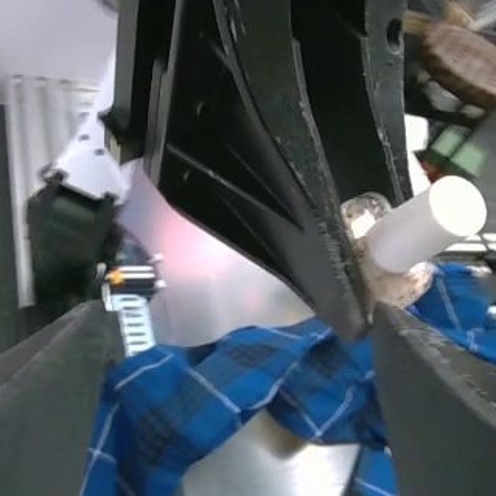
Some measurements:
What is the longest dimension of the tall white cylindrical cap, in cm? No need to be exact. 3 cm
